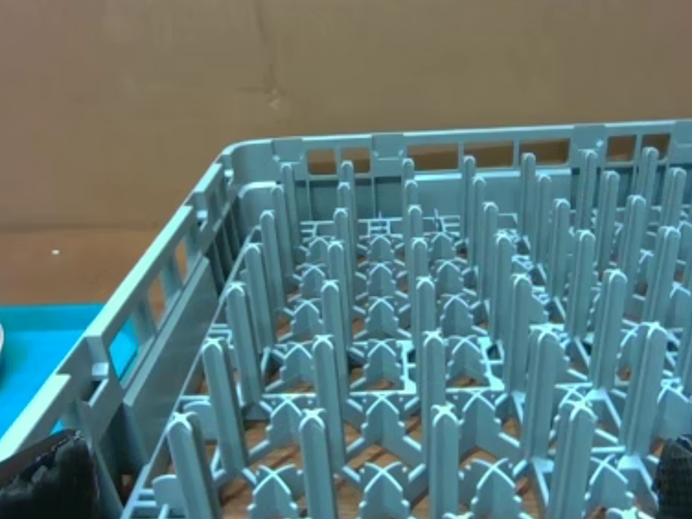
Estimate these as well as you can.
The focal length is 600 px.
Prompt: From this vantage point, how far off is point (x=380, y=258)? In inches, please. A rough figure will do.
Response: 20

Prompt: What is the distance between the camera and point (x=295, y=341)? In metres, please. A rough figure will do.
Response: 0.43

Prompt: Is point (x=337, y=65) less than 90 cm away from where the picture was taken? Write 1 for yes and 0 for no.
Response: 1

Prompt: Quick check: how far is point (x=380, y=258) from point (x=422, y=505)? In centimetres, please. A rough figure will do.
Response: 25

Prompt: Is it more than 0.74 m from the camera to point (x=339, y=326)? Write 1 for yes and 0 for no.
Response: 0

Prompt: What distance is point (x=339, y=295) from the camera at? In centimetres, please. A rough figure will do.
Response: 43

